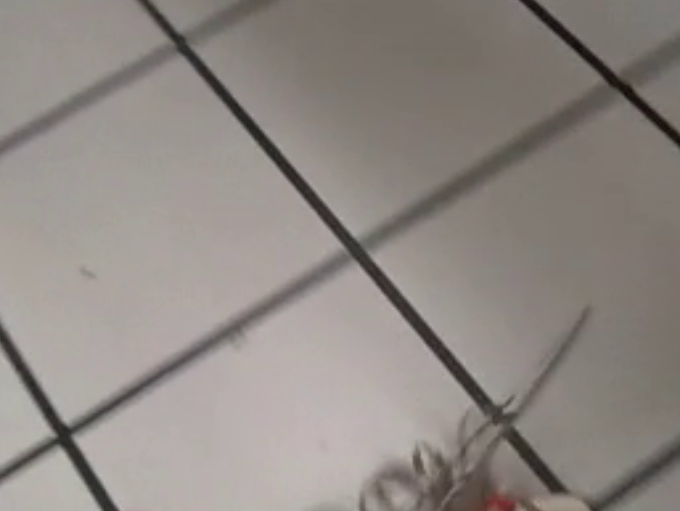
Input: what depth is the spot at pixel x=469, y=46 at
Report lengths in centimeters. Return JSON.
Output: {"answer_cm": 35.0}
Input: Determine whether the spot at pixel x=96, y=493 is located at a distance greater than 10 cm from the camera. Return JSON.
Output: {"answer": true}
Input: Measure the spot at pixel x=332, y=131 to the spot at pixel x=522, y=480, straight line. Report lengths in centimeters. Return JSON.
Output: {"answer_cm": 12.5}
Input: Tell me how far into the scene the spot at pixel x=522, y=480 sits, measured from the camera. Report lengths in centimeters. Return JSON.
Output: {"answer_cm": 27.4}
